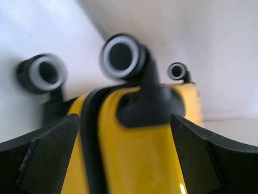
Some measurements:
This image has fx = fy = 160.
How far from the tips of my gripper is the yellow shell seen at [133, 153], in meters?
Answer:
0.045
